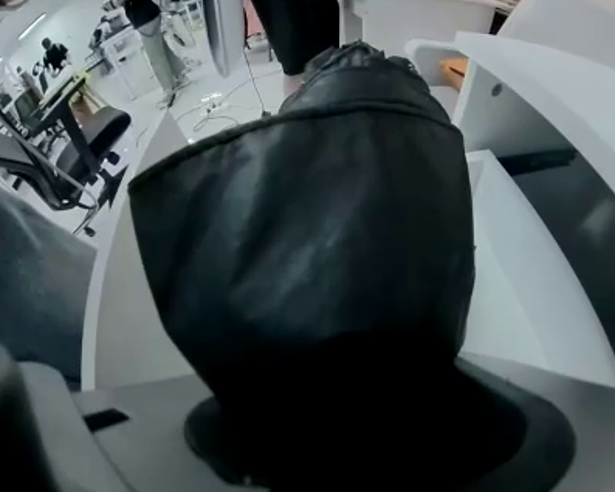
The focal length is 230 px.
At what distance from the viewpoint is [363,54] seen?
8.7 centimetres

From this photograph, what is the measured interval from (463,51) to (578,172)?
0.34 metres

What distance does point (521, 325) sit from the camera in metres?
0.17

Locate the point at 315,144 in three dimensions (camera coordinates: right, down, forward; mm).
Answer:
(1, -29, 65)

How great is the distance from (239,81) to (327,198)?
2494 mm

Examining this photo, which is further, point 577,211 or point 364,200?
point 577,211

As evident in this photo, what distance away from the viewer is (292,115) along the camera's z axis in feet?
0.22

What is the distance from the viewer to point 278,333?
0.07m

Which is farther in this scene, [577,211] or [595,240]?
[577,211]

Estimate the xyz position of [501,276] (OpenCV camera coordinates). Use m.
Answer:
(0.209, 0.036, 0.201)

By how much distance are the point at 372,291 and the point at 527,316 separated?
0.788 feet

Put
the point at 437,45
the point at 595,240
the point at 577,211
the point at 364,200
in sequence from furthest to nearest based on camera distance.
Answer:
the point at 437,45
the point at 577,211
the point at 595,240
the point at 364,200

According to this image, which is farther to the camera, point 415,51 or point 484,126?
point 415,51

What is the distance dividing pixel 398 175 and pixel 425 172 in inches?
0.44

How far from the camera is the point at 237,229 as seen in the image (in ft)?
0.23

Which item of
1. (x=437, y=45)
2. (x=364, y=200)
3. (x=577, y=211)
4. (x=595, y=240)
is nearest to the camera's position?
(x=364, y=200)

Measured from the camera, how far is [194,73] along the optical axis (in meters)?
2.43

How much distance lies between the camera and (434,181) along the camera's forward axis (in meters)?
0.07

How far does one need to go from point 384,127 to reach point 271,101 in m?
1.88

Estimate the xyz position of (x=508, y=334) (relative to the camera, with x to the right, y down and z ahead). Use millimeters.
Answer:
(195, 95, 173)

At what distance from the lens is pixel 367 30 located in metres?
0.52

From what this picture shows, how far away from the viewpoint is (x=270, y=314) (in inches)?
2.71
